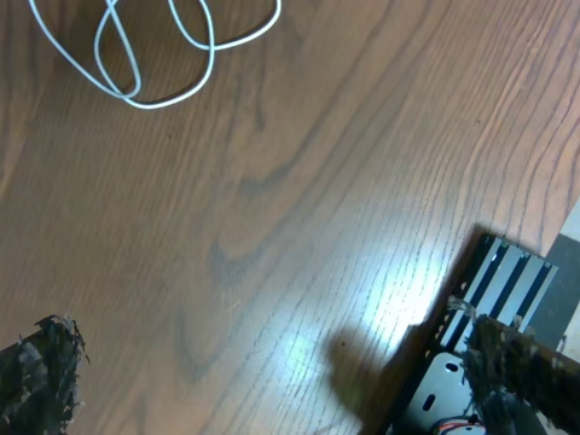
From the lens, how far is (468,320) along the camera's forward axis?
329 millimetres

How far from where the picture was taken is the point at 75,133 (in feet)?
1.033

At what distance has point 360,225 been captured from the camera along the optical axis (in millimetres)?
339

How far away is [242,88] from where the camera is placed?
31.9 cm

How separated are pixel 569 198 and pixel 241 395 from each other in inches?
13.05

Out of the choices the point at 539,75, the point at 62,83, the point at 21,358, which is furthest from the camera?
the point at 539,75

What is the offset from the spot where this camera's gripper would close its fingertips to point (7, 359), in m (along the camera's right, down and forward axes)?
(-0.047, -0.007, -0.024)

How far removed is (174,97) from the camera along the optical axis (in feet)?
1.039

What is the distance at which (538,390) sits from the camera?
74 mm

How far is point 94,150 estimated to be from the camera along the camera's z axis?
1.041 feet

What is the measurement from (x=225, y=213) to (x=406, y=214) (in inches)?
6.05

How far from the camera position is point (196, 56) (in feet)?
1.030

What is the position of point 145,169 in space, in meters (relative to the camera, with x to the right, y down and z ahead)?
(-0.122, -0.040, 0.322)

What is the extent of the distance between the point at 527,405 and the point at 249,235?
10.52 inches

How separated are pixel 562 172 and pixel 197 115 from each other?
12.20 inches

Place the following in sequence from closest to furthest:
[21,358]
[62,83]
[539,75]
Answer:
[21,358]
[62,83]
[539,75]

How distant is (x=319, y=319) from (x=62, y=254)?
0.757 ft

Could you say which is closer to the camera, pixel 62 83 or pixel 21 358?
pixel 21 358

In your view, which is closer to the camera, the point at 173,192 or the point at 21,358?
the point at 21,358

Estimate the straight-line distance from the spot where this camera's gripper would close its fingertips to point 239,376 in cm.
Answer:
27.7

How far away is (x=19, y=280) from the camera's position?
0.325m

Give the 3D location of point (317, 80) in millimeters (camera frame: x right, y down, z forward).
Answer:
(22, -112, 323)

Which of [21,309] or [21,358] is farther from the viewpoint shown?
[21,309]

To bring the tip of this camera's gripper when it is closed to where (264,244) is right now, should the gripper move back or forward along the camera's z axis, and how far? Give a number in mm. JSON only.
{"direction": "forward", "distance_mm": 241}

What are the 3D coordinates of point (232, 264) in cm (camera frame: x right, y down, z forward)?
(-5.0, 4.0, 33.5)

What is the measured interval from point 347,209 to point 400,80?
11.4 centimetres

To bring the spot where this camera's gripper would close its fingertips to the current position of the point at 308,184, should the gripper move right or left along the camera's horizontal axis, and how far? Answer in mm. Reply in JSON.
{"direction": "right", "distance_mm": 22}
